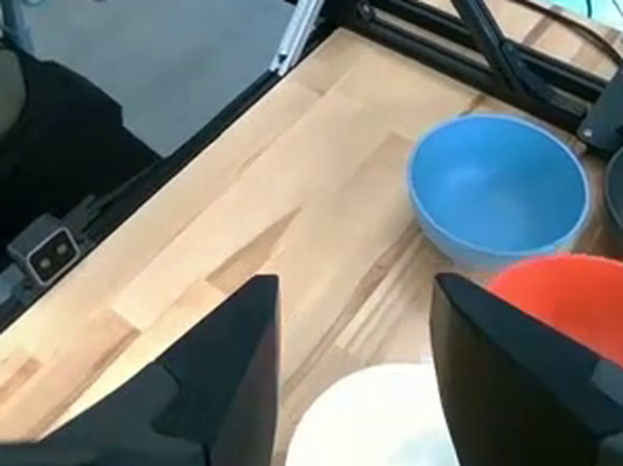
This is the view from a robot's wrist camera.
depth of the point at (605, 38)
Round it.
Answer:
Estimated at 77 cm.
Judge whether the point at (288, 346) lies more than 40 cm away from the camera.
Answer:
Yes.
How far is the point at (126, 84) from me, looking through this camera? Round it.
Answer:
Close to 197 cm.
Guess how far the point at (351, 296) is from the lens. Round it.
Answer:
The point at (351, 296) sits about 59 cm away.
